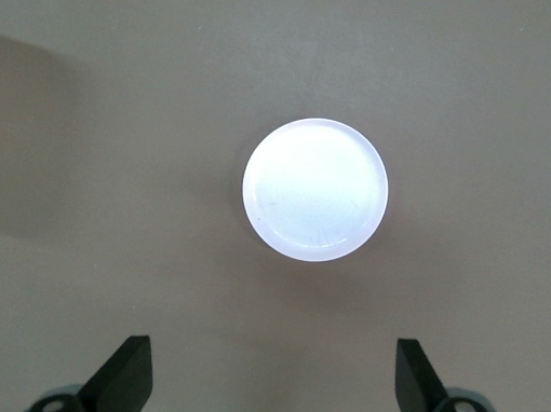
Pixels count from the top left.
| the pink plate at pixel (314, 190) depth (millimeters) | 537 |
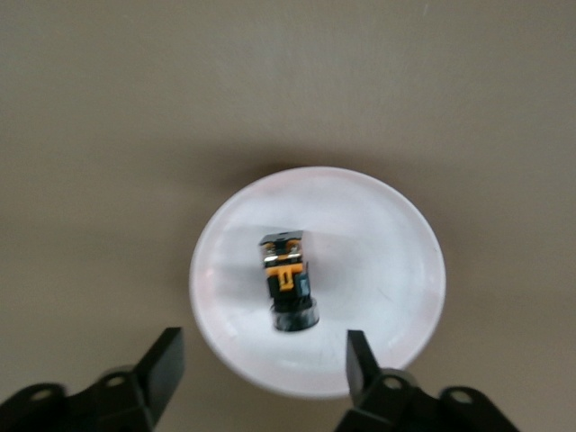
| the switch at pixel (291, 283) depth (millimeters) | 234 |
